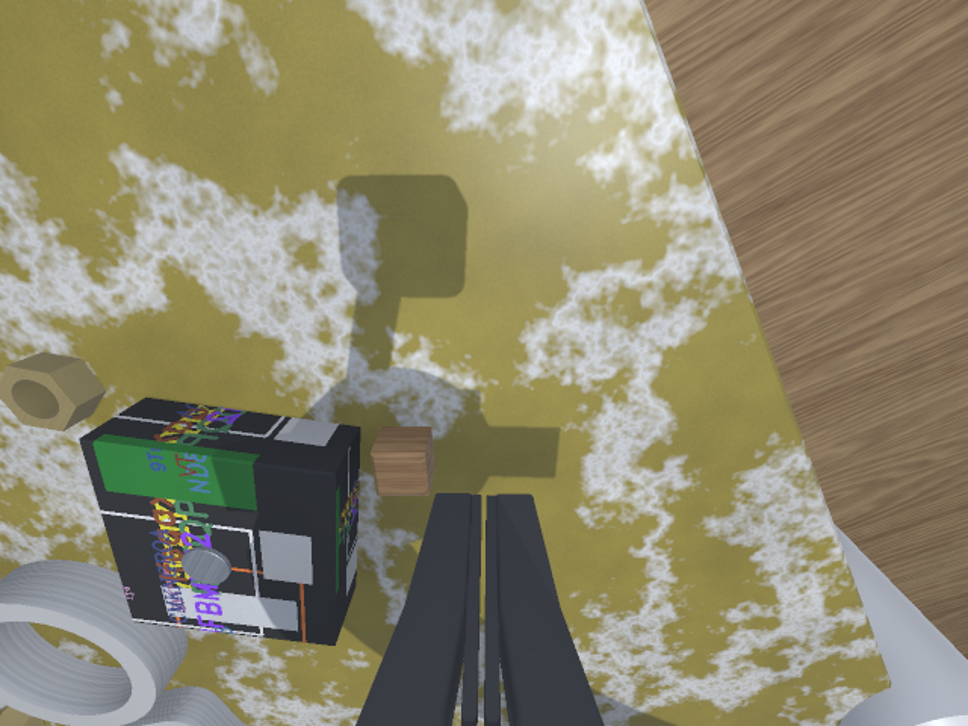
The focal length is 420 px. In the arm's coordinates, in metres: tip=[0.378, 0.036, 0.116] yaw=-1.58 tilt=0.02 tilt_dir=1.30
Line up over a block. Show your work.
Block: pixel (403, 462)
Spot straight below the gripper: (489, 368)
Error right in the image ≈ -0.031 m
Error up in the image ≈ -0.029 m
Image right, in the arm's axes = (cos(yaw), sin(yaw)) = (cos(-1.58), sin(-1.58)) = (-0.009, -1.000)
Image up, in the arm's axes = (-sin(yaw), cos(yaw)) = (1.000, -0.009)
Move = error right × image right + error up × image up = -0.031 × (-0.009, -1.000) + (-0.029) × (1.000, -0.009) = (-0.029, 0.031) m
Goal = tip + move = (0.378, 0.036) + (-0.029, 0.031) = (0.349, 0.067) m
Distance to move = √((-0.029)² + 0.031²) = 0.042 m
Already lined up (within 0.02 m)? 0.042 ≥ 0.02, so no
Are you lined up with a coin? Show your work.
Coin: pixel (206, 564)
Spot straight below the gripper: (489, 368)
Error right in the image ≈ -0.108 m
Error up in the image ≈ -0.070 m
Image right, in the arm's axes = (cos(yaw), sin(yaw)) = (cos(-1.58), sin(-1.58)) = (-0.009, -1.000)
Image up, in the arm's axes = (-sin(yaw), cos(yaw)) = (1.000, -0.009)
Move = error right × image right + error up × image up = -0.108 × (-0.009, -1.000) + (-0.070) × (1.000, -0.009) = (-0.069, 0.109) m
Goal = tip + move = (0.378, 0.036) + (-0.069, 0.109) = (0.309, 0.145) m
Distance to move = √((-0.069)² + 0.109²) = 0.129 m
Lined up (within 0.02 m)? 0.129 ≥ 0.02, so no
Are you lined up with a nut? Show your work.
Nut: pixel (61, 380)
Spot straight below the gripper: (489, 368)
Error right in the image ≈ -0.159 m
Error up in the image ≈ -0.002 m
Image right, in the arm's axes = (cos(yaw), sin(yaw)) = (cos(-1.58), sin(-1.58)) = (-0.009, -1.000)
Image up, in the arm's axes = (-sin(yaw), cos(yaw)) = (1.000, -0.009)
Move = error right × image right + error up × image up = -0.159 × (-0.009, -1.000) + (-0.002) × (1.000, -0.009) = (-0.001, 0.159) m
Goal = tip + move = (0.378, 0.036) + (-0.001, 0.159) = (0.377, 0.195) m
Distance to move = √((-0.001)² + 0.159²) = 0.159 m
Lined up (within 0.02 m)? 0.159 ≥ 0.02, so no
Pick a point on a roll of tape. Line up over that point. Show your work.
Roll of tape: pixel (67, 676)
Spot straight below the gripper: (489, 368)
Error right in the image ≈ -0.236 m
Error up in the image ≈ -0.192 m
Image right, in the arm's axes = (cos(yaw), sin(yaw)) = (cos(-1.58), sin(-1.58)) = (-0.009, -1.000)
Image up, in the arm's axes = (-sin(yaw), cos(yaw)) = (1.000, -0.009)
Move = error right × image right + error up × image up = -0.236 × (-0.009, -1.000) + (-0.192) × (1.000, -0.009) = (-0.190, 0.238) m
Goal = tip + move = (0.378, 0.036) + (-0.190, 0.238) = (0.188, 0.274) m
Distance to move = √((-0.190)² + 0.238²) = 0.305 m
Already lined up (within 0.02 m)? 0.305 ≥ 0.02, so no
